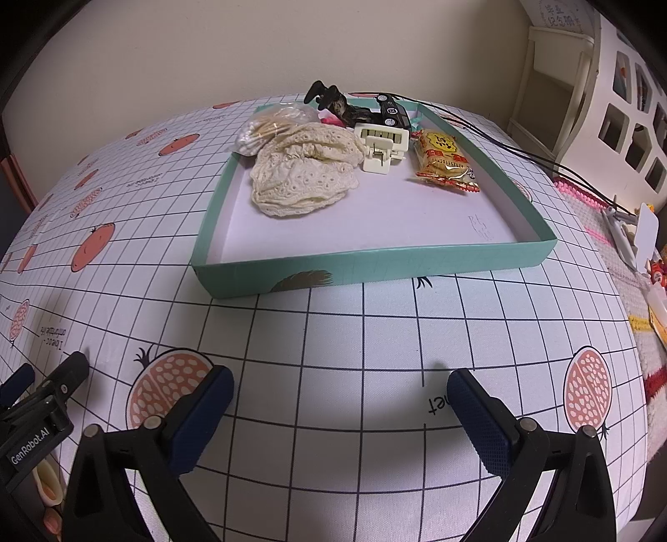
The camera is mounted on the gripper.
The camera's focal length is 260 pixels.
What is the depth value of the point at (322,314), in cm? Close to 13.3 cm.
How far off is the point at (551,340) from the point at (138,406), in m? Roughly 0.251 m.
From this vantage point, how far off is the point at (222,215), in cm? Close to 15.9 cm.
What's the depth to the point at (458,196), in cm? I'd estimate 19.2 cm.
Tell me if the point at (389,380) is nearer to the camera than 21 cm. yes
